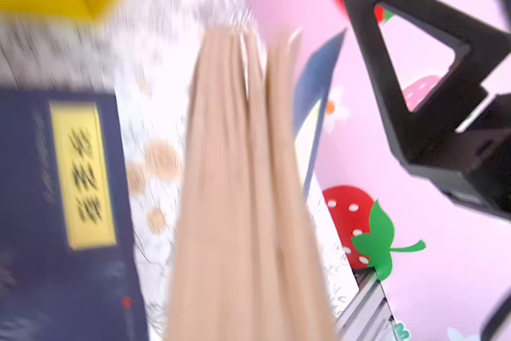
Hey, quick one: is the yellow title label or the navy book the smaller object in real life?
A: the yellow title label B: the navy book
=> A
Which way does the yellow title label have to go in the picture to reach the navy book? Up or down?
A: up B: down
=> B
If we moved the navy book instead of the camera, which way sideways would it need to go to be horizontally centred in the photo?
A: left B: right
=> B
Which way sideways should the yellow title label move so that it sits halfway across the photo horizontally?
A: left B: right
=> B
